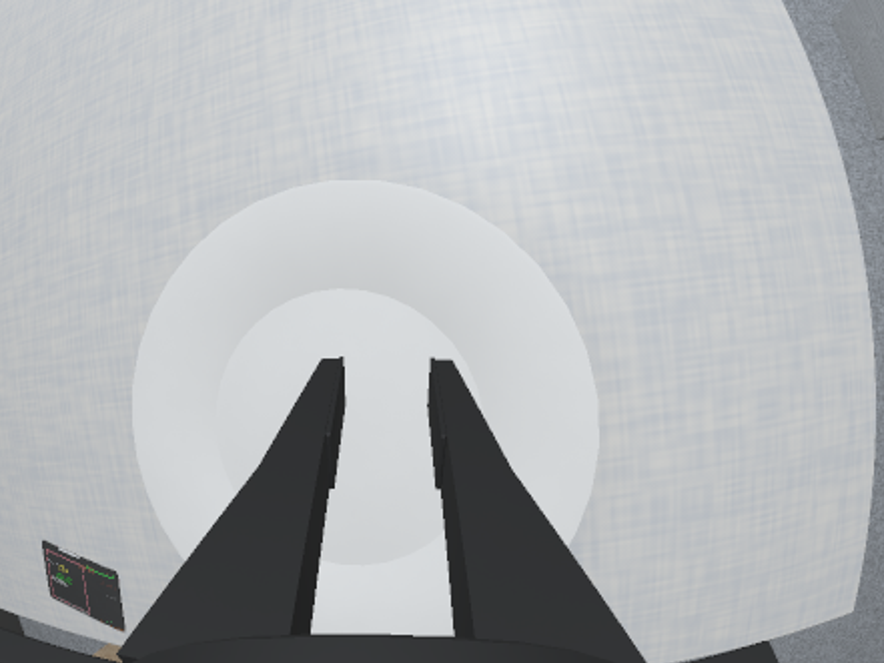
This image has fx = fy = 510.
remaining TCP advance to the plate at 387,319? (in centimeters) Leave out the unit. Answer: 11.1
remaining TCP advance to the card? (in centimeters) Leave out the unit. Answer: 7.1
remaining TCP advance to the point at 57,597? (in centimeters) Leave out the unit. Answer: 6.8
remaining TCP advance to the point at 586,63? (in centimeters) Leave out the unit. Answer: 15.6
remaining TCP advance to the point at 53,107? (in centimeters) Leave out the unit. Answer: 24.4
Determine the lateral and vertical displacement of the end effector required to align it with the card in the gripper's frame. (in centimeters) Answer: left: 22.6, down: 23.2
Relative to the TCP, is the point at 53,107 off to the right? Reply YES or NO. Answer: NO
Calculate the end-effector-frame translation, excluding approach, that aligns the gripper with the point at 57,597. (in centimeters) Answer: left: 26.5, down: 25.7
